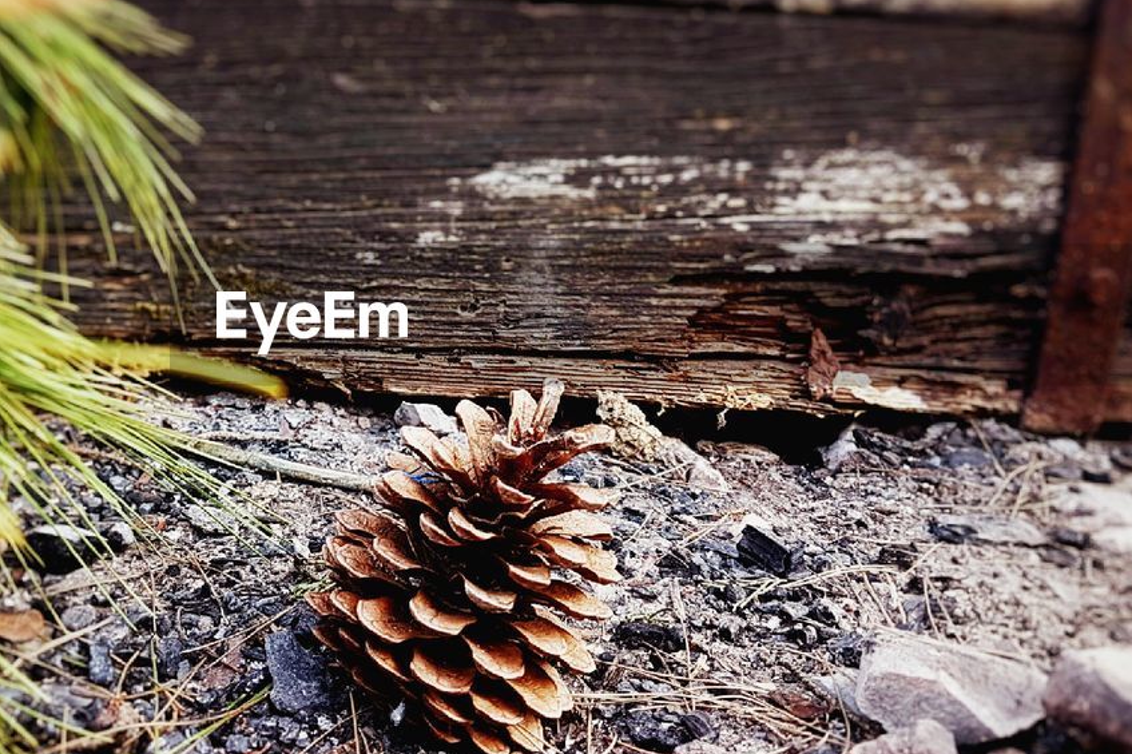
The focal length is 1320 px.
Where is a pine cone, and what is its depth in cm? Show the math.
Location: (473, 576)
Edge pixels: (432, 730), (524, 392)
Apparent span = √((524 - 432)² + (730 - 392)²) = 350 px
Actual span ≈ 8.3 cm
Depth = focal length × actual span / apparent span = 1320 × 8.3 / 350 = 31.3 cm
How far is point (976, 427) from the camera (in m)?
0.335
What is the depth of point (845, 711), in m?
0.313
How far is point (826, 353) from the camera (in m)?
0.338
